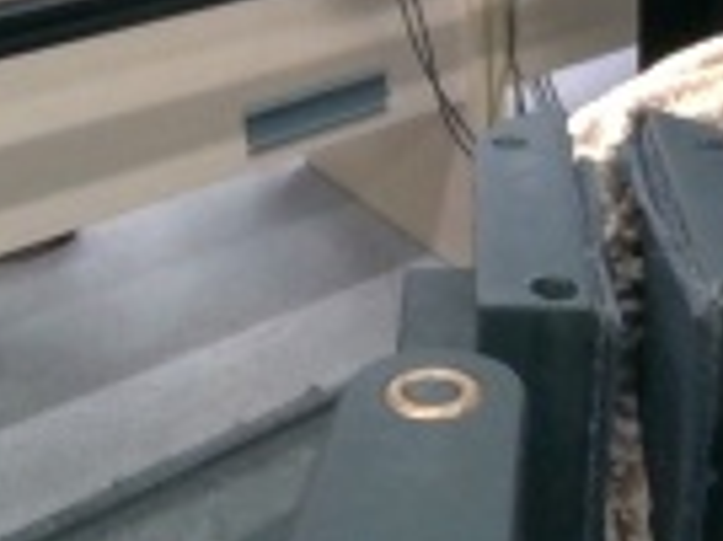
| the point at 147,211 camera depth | 2.10m |
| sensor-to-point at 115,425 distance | 1.62m |
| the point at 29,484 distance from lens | 1.54m |
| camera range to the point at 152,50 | 1.38m |
